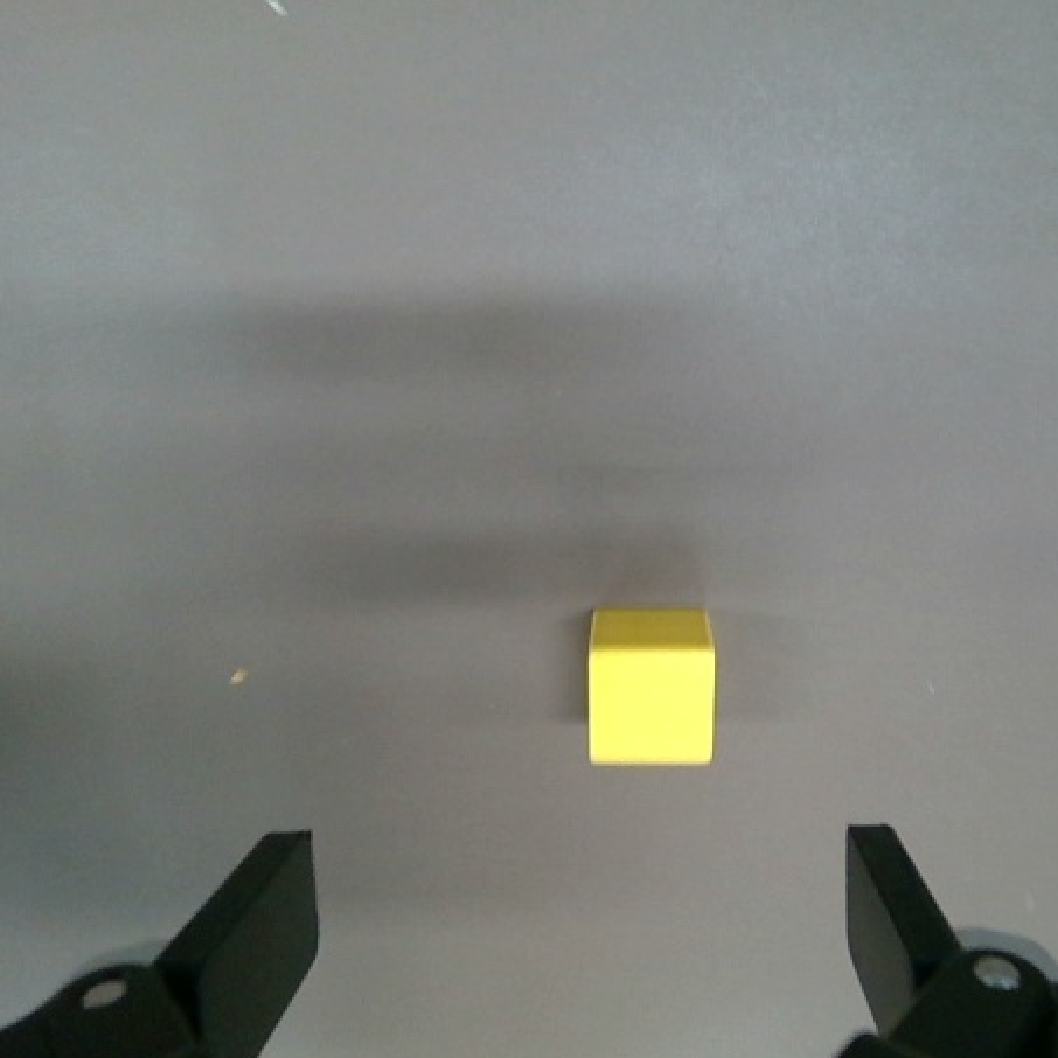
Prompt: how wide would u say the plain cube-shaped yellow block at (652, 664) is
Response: 48 millimetres

